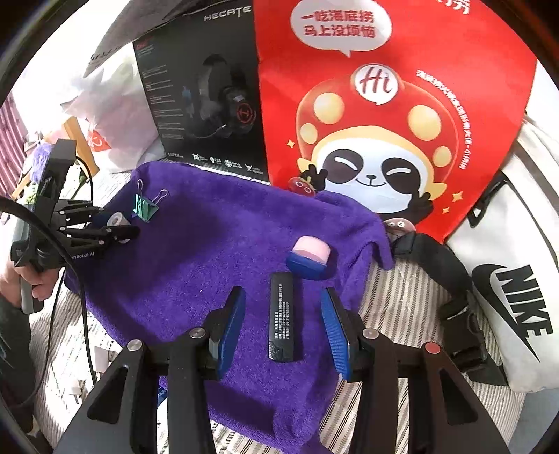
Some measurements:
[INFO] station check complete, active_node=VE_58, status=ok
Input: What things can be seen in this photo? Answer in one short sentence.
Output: There is a purple cloth with a black rectangular object, a pink and blue item and a green clip on it, plus a red bag with a cartoon face, a black box, white bags, a black strap and gripper jaws.
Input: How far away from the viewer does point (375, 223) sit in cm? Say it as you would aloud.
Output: Eighteen centimetres
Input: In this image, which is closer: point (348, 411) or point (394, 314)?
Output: Point (348, 411)
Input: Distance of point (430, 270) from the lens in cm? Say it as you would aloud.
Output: Nineteen centimetres
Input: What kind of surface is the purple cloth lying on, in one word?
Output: Fabric
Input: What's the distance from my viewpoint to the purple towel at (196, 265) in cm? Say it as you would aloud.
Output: Twenty-one centimetres
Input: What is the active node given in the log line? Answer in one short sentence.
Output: The active node is VE_58.
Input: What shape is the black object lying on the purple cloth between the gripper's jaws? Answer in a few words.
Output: A long, thin rectangle
